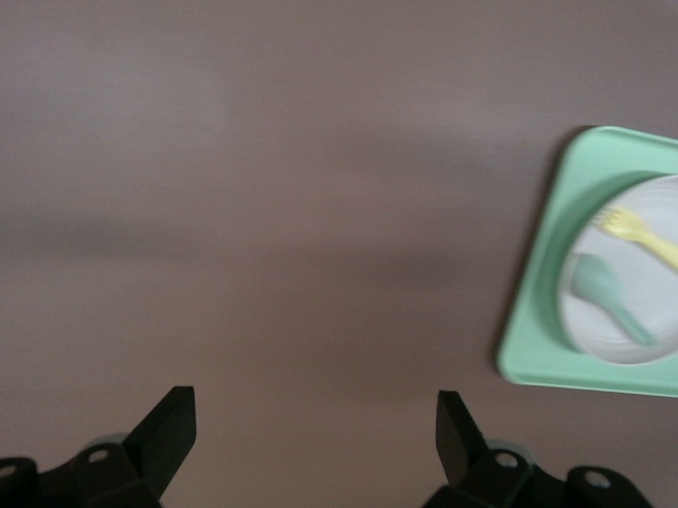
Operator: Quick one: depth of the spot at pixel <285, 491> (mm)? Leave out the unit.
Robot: 449
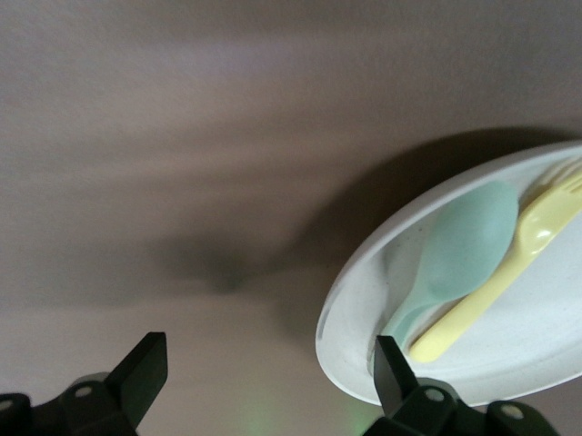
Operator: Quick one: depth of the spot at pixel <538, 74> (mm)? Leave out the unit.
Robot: 128
